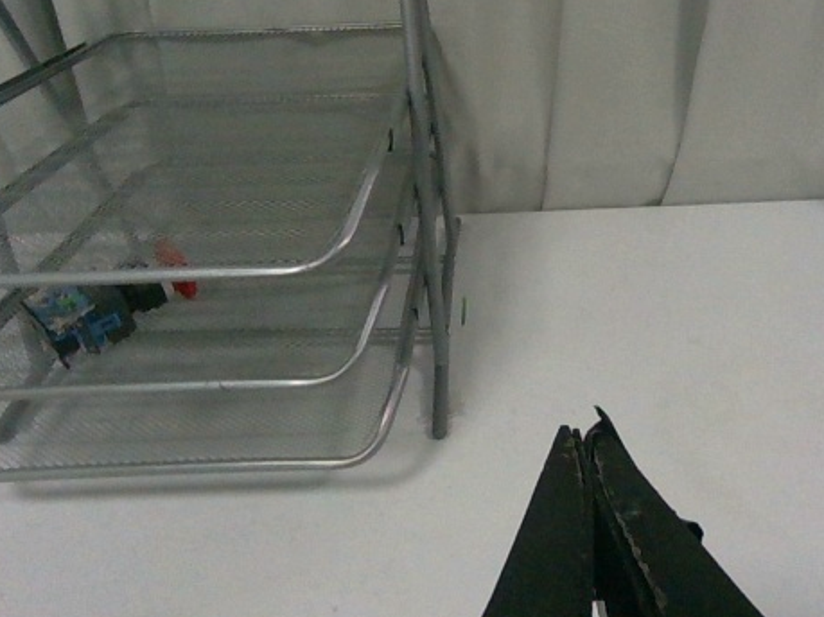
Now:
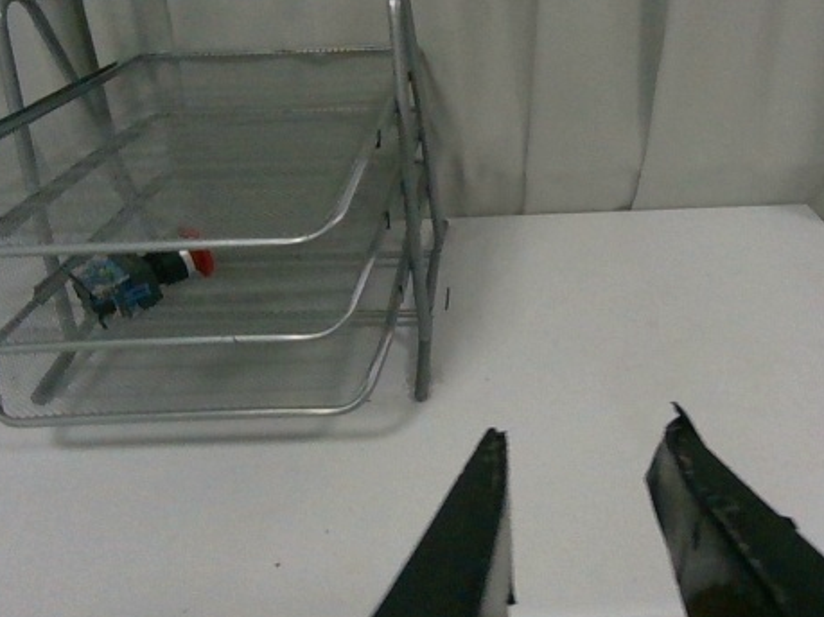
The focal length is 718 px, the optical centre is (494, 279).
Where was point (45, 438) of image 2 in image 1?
[1, 490]
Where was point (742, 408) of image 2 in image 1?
[808, 447]
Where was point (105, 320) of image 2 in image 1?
[66, 358]
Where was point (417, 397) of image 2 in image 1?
[434, 434]
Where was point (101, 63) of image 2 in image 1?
[68, 43]
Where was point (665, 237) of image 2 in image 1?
[702, 238]
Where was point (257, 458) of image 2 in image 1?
[251, 512]
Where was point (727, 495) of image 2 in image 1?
on the gripper
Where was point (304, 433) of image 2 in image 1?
[305, 479]
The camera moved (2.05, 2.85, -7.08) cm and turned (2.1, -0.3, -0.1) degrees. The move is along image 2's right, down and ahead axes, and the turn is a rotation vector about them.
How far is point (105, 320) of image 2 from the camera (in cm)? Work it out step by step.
Same point in image 1: (66, 358)
Lens distortion: small
Without the rotation = (66, 358) rotated by (-2.1, 0.3, 0.1) degrees = (69, 384)
Parallax in y = 384 − 320 = 64 px
Pixels from centre = 384 − 279 = 105 px
Depth = (focal length × move down − pixels from centre × move ahead) / parallax = (718 × 2.85 − 105 × (-7.08)) / 64 = (2046.3 − (-743.4)) / 64 = 2789.7 / 64 = 43.6 cm
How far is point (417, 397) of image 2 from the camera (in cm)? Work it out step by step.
Same point in image 1: (434, 434)
Lens distortion: small
Without the rotation = (434, 434) rotated by (-2.1, 0.3, 0.1) degrees = (437, 462)
Parallax in y = 462 − 397 = 65 px
Pixels from centre = 462 − 279 = 183 px
Depth = (focal length × move down − pixels from centre × move ahead) / parallax = (718 × 2.85 − 183 × (-7.08)) / 65 = (2046.3 − (-1295.64)) / 65 = 3341.94 / 65 = 51.4 cm
